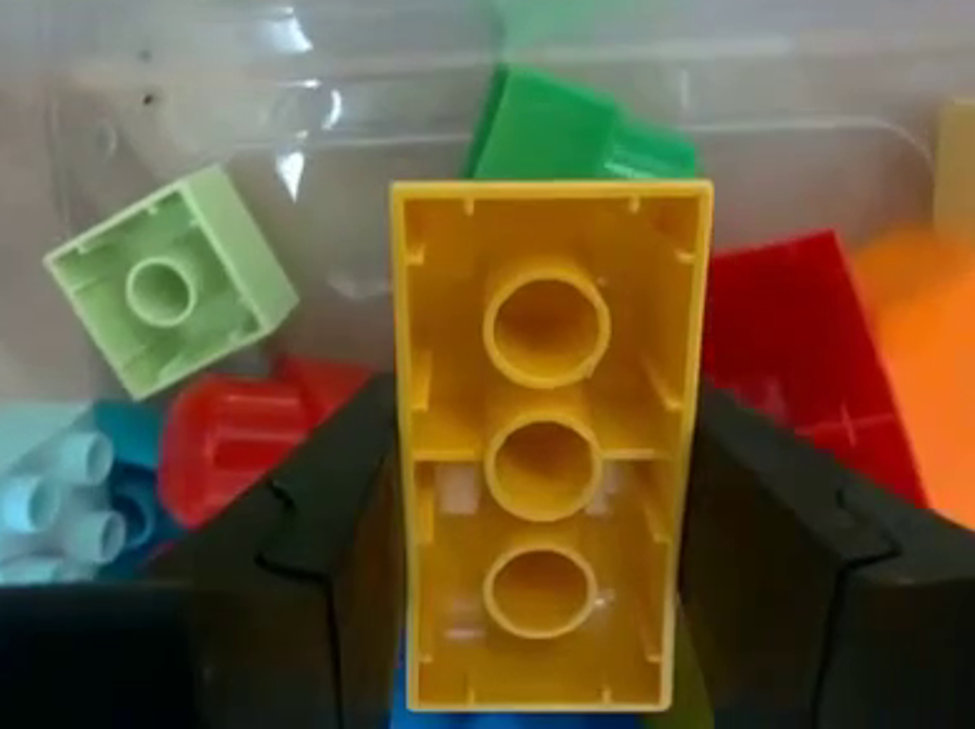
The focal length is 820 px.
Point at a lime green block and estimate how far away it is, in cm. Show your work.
Position in the image: (169, 276)
Edge pixels: (91, 333), (260, 234)
Apparent size = sqrt((260 - 91)^2 + (333 - 234)^2) = 196 px
True size ≈ 3.6 cm
Depth = focal length * true size / apparent size = 820 * 3.6 / 196 = 15.1 cm
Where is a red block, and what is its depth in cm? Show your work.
Position in the image: (241, 419)
Edge pixels: (159, 490), (305, 360)
Apparent size = sqrt((305 - 159)^2 + (490 - 360)^2) = 195 px
True size ≈ 3.5 cm
Depth = focal length * true size / apparent size = 820 * 3.5 / 195 = 14.7 cm
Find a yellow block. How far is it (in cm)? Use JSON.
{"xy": [550, 269], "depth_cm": 8.2}
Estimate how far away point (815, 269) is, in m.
0.131
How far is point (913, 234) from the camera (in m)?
0.147
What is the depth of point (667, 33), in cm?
15.1
